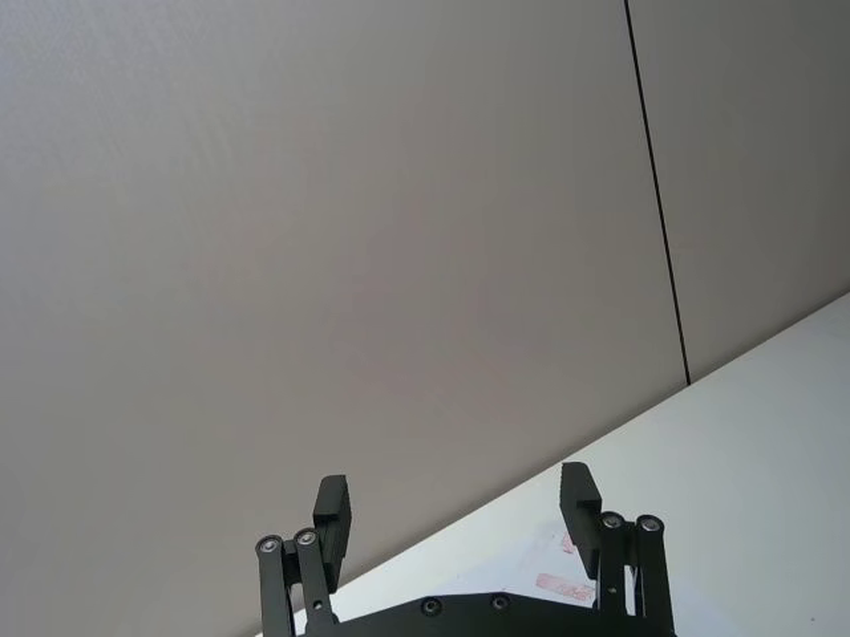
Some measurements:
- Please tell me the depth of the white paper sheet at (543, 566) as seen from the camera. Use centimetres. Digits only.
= 36.2
